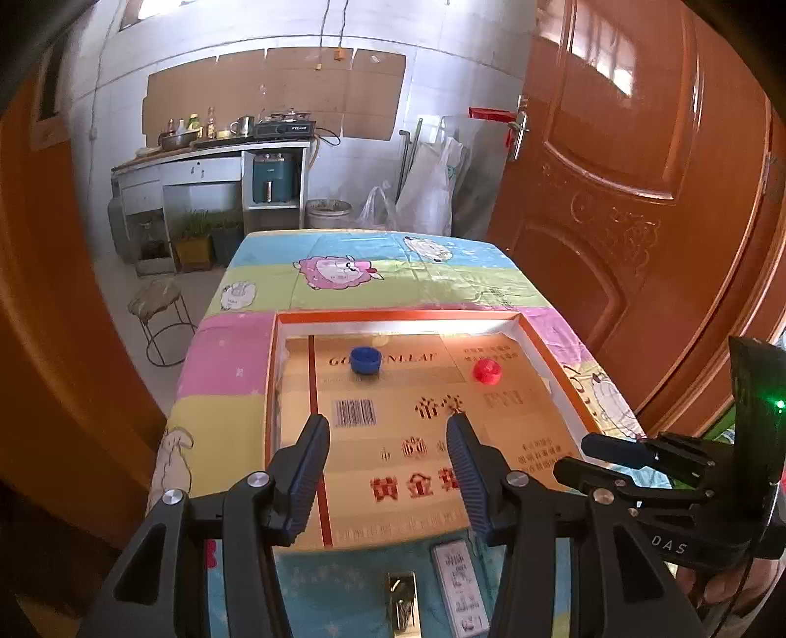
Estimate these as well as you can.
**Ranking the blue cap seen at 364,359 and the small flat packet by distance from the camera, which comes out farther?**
blue cap

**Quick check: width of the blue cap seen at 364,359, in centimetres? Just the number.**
3.1

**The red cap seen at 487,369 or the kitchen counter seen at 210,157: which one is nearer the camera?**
red cap

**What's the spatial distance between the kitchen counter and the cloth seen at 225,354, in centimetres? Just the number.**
147.8

